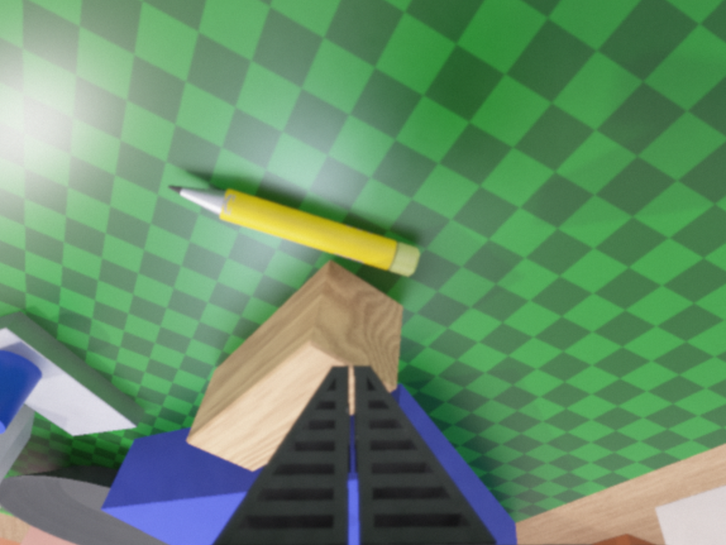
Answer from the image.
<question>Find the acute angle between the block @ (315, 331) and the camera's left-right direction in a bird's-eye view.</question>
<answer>52 degrees</answer>
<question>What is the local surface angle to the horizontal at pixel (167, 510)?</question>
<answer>0 degrees</answer>
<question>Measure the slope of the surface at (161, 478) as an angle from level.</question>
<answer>90 degrees</answer>
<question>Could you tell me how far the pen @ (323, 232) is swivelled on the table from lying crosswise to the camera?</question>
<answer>17 degrees</answer>
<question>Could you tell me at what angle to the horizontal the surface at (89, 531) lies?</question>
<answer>33 degrees</answer>
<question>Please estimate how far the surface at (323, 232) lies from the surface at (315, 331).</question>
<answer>3.3 centimetres</answer>
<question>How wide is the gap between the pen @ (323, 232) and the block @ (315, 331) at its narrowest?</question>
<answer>0.9 centimetres</answer>
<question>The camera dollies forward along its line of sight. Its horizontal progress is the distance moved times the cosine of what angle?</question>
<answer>46 degrees</answer>
